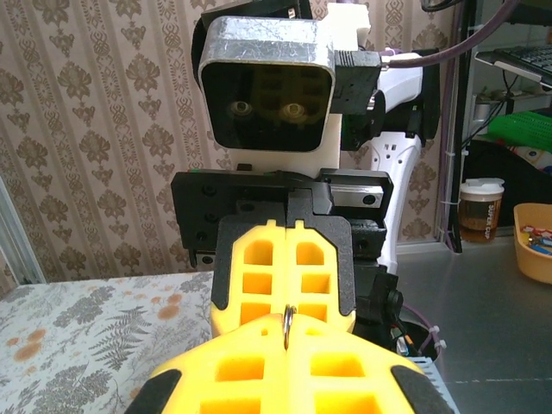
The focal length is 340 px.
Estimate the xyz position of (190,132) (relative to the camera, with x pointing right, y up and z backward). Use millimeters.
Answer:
(-188, 159, -709)

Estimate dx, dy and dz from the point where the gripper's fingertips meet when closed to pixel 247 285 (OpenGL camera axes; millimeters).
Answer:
(-13, 6, -28)

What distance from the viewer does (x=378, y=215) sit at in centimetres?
16.7

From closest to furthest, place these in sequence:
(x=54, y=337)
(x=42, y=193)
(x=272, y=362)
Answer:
1. (x=272, y=362)
2. (x=54, y=337)
3. (x=42, y=193)

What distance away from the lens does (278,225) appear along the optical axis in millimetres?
133

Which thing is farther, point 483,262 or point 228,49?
point 483,262

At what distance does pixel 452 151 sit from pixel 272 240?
0.690 metres

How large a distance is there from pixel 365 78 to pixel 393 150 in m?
0.370

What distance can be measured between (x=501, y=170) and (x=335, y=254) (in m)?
1.121

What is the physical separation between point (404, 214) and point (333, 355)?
0.768 meters

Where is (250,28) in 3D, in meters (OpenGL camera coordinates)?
(-0.009, 0.056, -0.104)

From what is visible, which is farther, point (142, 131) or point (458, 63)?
point (142, 131)

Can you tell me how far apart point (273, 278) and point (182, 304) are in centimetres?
60.1

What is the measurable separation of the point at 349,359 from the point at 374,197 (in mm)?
100

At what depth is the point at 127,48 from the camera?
648 mm

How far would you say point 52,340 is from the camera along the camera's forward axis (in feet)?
1.967

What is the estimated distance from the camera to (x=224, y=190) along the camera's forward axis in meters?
0.147

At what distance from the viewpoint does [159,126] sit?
2.315 ft

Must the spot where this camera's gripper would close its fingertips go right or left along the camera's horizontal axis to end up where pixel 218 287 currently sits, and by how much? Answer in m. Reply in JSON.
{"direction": "left", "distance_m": 0.023}

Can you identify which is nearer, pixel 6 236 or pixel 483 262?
pixel 483 262

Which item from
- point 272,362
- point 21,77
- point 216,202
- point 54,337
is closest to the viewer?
point 272,362

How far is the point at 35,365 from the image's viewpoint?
1.800ft

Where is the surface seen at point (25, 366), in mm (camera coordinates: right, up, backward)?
(-418, -263, -549)

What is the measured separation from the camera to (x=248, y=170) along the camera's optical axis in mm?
169

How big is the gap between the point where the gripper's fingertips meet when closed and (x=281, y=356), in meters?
0.025

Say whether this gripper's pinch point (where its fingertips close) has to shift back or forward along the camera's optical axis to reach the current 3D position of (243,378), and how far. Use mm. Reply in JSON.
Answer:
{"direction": "back", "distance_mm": 20}

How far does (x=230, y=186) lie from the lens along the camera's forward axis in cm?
14.6
